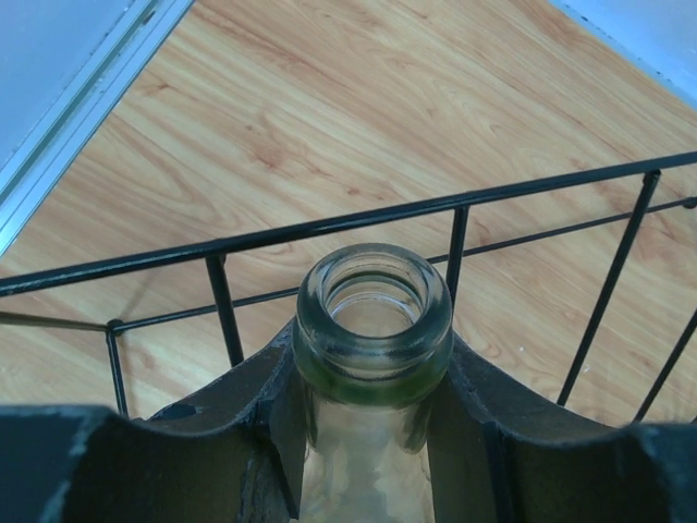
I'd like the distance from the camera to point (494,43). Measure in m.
0.42 m
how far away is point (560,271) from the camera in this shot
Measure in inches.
16 in
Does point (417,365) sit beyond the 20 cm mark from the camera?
nope
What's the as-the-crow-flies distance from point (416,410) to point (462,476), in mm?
21 mm
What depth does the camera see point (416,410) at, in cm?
10 cm
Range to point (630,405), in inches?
15 in
